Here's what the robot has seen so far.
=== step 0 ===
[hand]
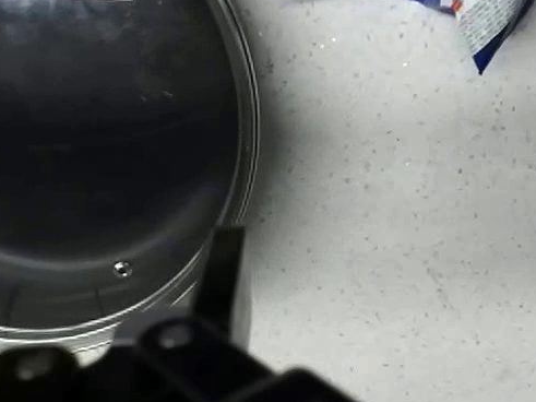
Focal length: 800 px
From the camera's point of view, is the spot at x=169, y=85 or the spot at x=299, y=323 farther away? the spot at x=299, y=323
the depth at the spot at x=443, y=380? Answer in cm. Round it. approximately 50 cm
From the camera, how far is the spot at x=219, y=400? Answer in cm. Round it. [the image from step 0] approximately 10 cm
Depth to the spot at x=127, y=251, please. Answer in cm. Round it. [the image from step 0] approximately 48 cm
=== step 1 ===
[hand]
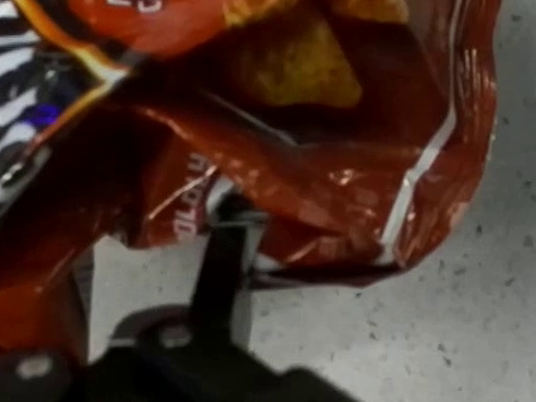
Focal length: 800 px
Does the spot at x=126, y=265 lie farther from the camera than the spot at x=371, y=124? yes
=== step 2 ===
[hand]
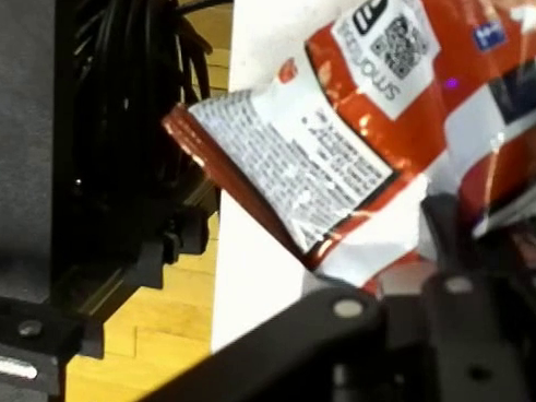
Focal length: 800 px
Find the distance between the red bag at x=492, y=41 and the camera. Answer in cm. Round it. approximately 16 cm
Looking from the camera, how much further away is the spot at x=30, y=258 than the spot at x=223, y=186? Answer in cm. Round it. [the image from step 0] approximately 8 cm
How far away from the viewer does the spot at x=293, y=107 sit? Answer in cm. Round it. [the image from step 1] approximately 14 cm
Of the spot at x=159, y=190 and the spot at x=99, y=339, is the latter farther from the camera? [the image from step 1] yes
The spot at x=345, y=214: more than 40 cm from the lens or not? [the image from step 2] no
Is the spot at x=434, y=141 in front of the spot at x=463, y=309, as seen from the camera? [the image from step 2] no
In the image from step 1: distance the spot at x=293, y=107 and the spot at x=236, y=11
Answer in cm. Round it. approximately 2 cm
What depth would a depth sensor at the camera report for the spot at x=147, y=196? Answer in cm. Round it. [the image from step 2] approximately 40 cm
